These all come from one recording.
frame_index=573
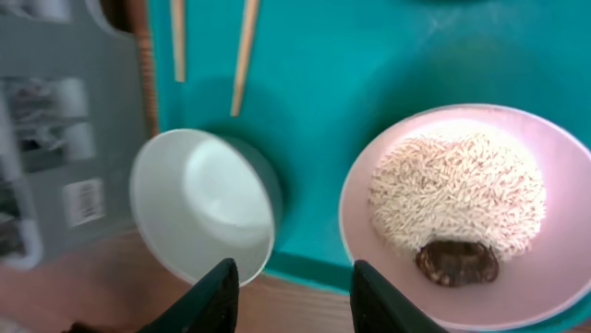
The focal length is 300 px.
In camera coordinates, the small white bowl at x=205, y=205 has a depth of 26.2 centimetres.
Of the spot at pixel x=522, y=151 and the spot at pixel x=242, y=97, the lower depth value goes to the spot at pixel x=522, y=151.
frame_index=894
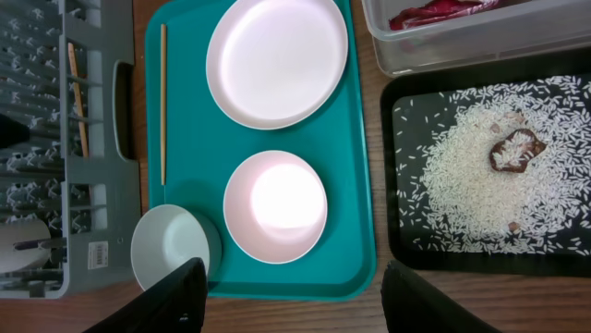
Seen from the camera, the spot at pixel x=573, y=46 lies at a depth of 26.4 centimetres.
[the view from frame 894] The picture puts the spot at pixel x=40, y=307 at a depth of 50.4 centimetres.
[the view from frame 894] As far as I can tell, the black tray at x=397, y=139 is 32.8 centimetres from the camera.
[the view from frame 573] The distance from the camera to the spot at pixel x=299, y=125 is 21.6 centimetres.
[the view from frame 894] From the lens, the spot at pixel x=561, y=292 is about 27.2 centimetres away.
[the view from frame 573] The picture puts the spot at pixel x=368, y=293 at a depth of 7.3 centimetres.
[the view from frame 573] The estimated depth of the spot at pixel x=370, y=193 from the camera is 19.5 centimetres.
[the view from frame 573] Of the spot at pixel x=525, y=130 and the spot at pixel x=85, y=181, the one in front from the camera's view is the spot at pixel x=525, y=130.
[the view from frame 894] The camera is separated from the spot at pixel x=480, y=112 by 30.1 centimetres.
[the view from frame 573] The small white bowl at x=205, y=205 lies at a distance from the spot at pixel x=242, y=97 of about 10.1 centimetres.
